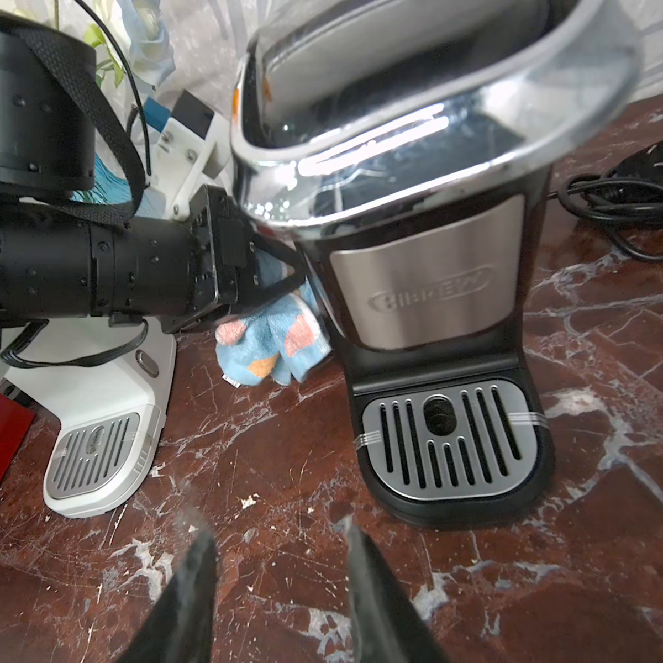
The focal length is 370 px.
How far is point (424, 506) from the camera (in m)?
0.224
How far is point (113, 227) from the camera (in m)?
0.200
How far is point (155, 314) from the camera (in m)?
0.229
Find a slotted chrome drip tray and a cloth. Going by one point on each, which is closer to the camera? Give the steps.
Slotted chrome drip tray: pixel (451, 443), depth ≈ 23.7 cm
Cloth: pixel (274, 343), depth ≈ 26.6 cm
Depths: 23.7 < 26.6
Closer to the camera: slotted chrome drip tray
